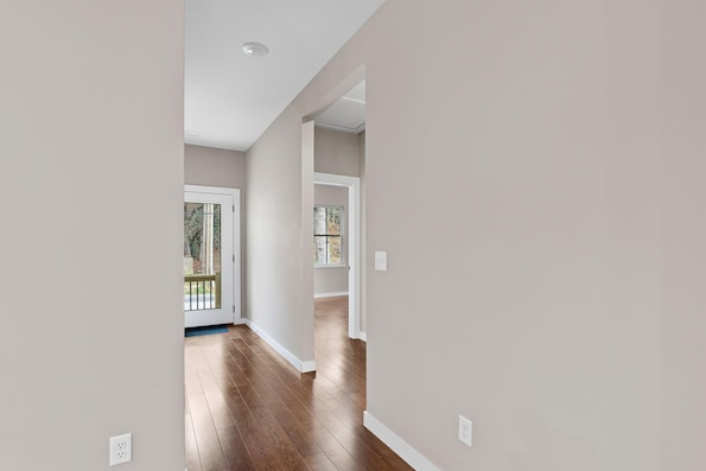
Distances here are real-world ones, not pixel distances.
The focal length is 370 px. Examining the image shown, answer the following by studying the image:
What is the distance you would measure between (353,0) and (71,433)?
8.35 feet

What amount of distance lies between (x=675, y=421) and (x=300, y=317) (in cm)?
303

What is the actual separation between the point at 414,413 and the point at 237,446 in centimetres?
111

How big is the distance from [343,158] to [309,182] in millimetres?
1343

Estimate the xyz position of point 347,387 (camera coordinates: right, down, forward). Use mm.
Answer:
(-48, 1303, 3207)

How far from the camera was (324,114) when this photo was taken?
4248 millimetres

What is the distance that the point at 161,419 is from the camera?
5.32 ft

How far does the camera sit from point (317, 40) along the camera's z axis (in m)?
2.67

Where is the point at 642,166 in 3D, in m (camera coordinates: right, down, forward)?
(0.85, -0.20, 1.07)

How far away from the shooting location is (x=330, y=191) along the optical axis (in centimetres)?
857

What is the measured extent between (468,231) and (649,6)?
963mm

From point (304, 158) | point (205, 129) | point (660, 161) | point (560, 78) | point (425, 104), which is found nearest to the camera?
point (660, 161)

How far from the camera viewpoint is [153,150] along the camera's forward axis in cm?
160

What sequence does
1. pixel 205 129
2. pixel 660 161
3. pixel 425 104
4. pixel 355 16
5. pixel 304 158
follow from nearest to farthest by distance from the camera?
pixel 660 161
pixel 425 104
pixel 355 16
pixel 304 158
pixel 205 129

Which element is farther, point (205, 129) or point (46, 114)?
point (205, 129)

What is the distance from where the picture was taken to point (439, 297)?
1.87 m

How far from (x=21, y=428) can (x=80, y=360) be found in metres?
0.30

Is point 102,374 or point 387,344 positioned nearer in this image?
point 102,374

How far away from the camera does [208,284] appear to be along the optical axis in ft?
18.1

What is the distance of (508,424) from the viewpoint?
1499mm

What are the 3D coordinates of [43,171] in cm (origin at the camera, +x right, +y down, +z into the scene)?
(-117, -24, 145)

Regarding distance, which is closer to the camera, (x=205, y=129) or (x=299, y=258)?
(x=299, y=258)

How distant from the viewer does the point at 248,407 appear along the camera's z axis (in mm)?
2832
